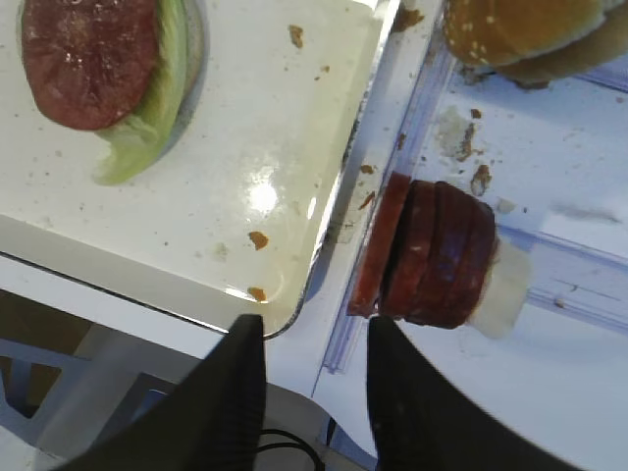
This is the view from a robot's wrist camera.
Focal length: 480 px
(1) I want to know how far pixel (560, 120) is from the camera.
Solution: 22.3 centimetres.
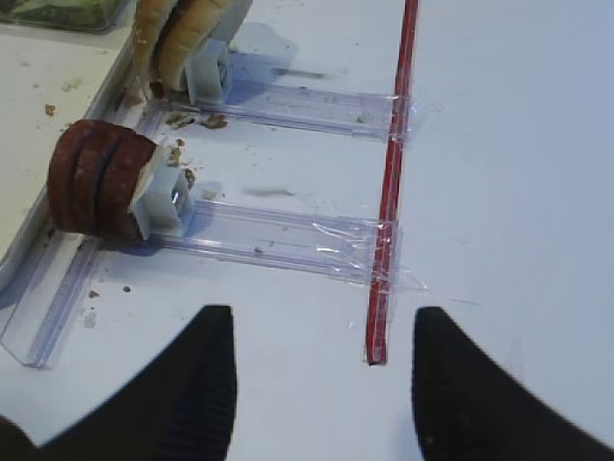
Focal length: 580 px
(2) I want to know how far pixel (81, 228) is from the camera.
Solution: 30.8 centimetres.
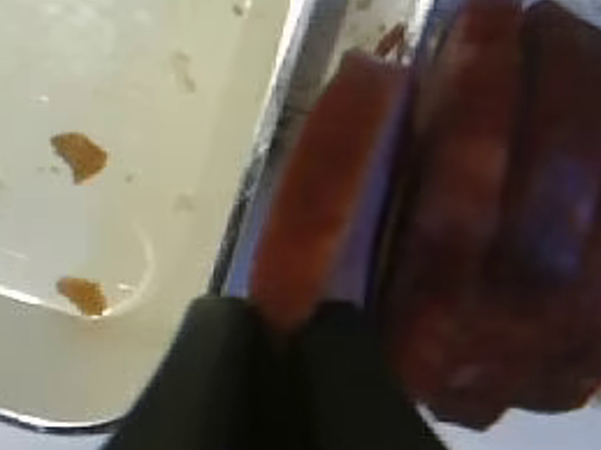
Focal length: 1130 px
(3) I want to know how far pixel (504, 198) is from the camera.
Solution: 14.8 centimetres.
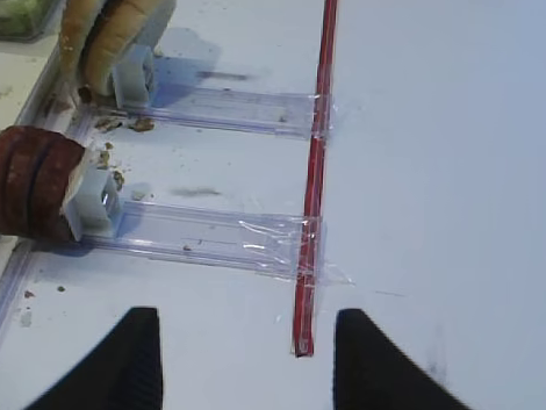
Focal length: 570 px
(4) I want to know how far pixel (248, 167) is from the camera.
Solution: 37.5 centimetres.
